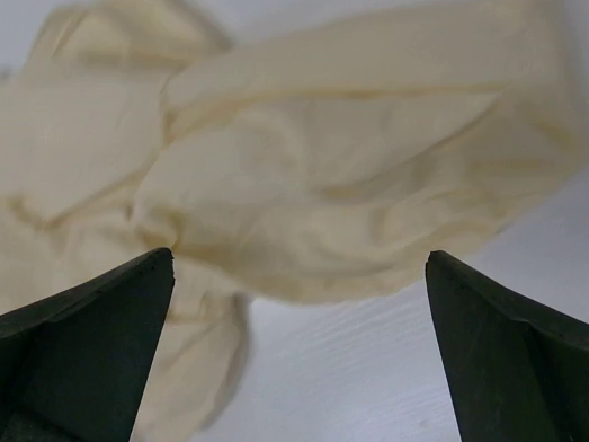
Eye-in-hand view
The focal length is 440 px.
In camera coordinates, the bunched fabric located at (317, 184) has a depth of 0.337 m.
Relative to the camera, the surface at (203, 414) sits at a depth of 0.402 m.
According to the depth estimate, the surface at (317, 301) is 0.348 m from the camera.
